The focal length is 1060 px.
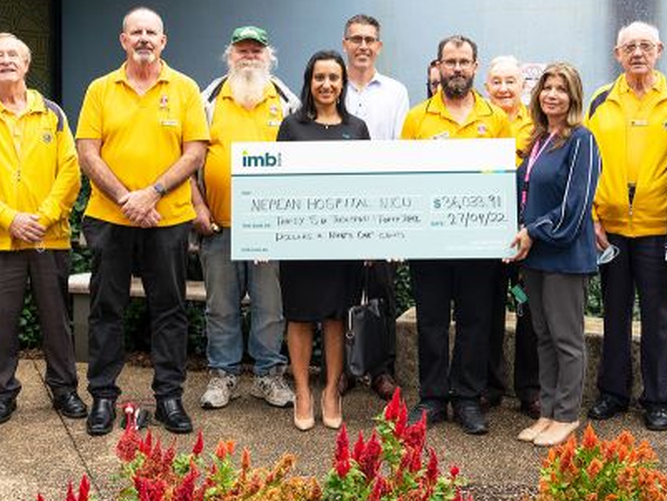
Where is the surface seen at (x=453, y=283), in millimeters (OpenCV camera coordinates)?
(656, 182, 5803)

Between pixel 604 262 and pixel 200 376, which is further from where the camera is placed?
pixel 200 376

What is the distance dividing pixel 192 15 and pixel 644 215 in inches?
212

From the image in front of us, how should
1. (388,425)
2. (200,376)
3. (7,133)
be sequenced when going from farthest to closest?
1. (200,376)
2. (7,133)
3. (388,425)

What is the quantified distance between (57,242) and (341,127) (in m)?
1.70

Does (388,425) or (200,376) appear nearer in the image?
(388,425)

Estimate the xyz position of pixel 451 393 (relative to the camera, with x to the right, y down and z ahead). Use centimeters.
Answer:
(67, 81, 598)

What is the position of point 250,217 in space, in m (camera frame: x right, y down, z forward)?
(-0.44, -0.18, 5.63)

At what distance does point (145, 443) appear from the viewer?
3.51 meters

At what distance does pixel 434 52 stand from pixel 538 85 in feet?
11.3

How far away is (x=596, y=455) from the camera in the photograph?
373 centimetres

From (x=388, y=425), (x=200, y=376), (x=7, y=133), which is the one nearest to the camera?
(x=388, y=425)

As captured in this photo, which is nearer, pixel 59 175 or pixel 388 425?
pixel 388 425

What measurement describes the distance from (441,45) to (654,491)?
290cm

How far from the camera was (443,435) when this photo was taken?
5627 millimetres

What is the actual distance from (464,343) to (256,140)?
164cm

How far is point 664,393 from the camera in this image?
5862 millimetres

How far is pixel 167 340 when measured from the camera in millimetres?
5750

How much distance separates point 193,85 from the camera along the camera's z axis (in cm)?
565

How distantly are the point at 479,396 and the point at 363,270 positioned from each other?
946mm

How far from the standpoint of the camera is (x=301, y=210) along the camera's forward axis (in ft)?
18.4

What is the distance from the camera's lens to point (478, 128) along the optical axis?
5.74m

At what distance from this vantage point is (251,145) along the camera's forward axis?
5585 millimetres
